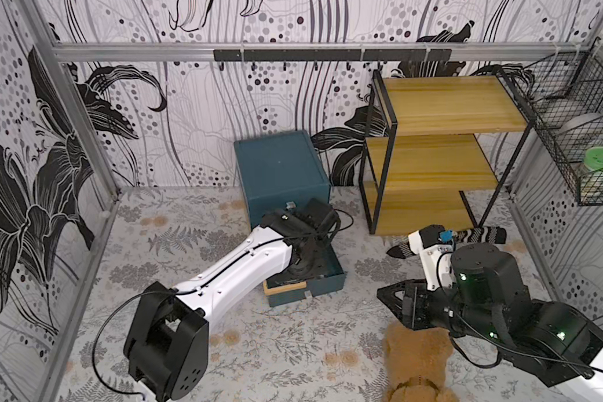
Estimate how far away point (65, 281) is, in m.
1.03
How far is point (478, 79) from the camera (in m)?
1.01
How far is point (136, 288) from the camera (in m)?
1.03
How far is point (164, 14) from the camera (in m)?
0.89
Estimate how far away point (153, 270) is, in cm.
106.8
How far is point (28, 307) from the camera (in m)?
0.90
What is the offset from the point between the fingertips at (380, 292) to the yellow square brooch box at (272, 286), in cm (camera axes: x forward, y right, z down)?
21.3, -18.5, 1.9
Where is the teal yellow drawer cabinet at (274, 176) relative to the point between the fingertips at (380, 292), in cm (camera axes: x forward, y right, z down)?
27.3, -18.3, -22.1
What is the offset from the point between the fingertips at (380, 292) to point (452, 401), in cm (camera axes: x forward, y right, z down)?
6.0, 13.9, 20.0
